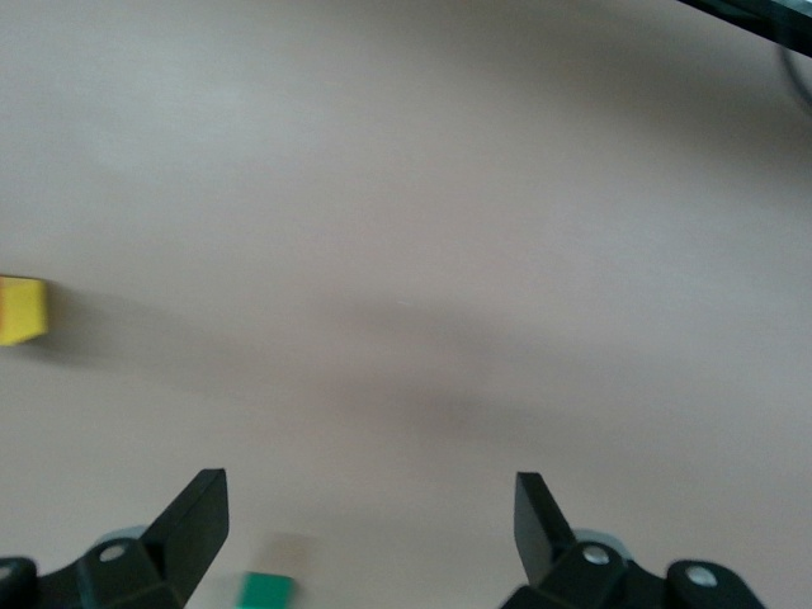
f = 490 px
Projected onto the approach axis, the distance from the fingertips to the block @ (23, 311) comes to 11 inches.
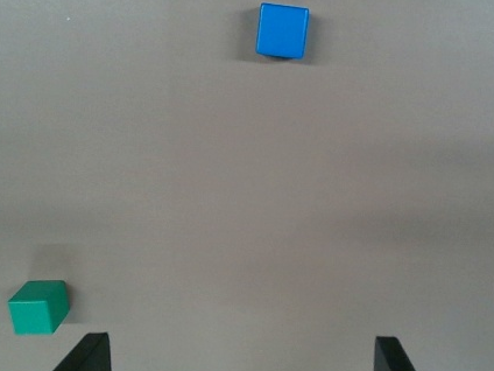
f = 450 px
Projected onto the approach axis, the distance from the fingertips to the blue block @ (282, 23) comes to 12 inches.
